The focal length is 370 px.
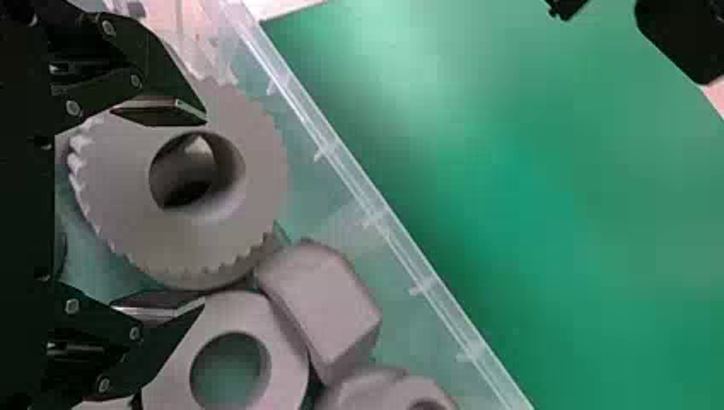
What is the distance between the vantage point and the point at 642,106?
1.974 ft

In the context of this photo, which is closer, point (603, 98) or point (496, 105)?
point (496, 105)

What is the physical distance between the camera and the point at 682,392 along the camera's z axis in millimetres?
465

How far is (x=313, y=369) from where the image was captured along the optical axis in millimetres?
287

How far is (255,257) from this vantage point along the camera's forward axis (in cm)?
26.0

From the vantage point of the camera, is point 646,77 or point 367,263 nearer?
point 367,263

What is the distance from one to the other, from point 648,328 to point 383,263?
1.502 ft

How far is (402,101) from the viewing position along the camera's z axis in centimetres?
41.6

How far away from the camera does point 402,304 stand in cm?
23.2

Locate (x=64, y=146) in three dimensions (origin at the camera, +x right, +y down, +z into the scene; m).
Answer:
(-0.167, -0.035, 0.203)

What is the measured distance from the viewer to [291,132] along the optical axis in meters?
0.222

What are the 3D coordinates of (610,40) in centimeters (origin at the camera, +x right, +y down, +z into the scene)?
(41.4, -28.3, 61.2)

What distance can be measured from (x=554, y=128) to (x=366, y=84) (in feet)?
0.915

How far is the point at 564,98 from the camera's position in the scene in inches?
20.78

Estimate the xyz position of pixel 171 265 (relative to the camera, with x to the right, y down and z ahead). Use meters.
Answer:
(-0.099, 0.030, 0.189)

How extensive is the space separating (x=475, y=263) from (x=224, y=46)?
0.318 meters

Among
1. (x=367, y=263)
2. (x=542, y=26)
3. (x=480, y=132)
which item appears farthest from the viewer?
(x=542, y=26)

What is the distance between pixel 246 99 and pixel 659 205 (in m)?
0.634

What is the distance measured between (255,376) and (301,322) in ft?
0.323

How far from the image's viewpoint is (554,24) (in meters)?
0.561

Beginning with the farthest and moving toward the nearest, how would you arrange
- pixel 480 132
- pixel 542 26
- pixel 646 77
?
pixel 646 77 → pixel 542 26 → pixel 480 132

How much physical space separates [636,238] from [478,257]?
283mm

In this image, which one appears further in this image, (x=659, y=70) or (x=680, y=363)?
(x=659, y=70)
